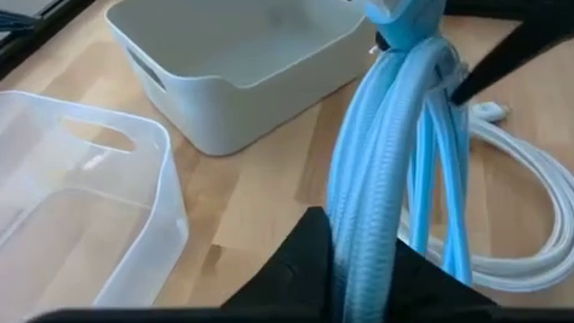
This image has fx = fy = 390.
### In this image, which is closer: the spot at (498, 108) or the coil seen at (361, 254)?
The coil seen at (361, 254) is nearer.

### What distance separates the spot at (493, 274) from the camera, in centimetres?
Roughly 22.5 centimetres from the viewpoint.

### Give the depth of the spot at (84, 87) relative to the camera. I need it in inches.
Close to 14.9 inches.

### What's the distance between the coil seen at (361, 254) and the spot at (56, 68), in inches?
Straight line: 17.0 inches.

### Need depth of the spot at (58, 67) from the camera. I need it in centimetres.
Roughly 40.4 centimetres from the viewpoint.

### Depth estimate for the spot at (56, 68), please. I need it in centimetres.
The depth is 40.4 centimetres.

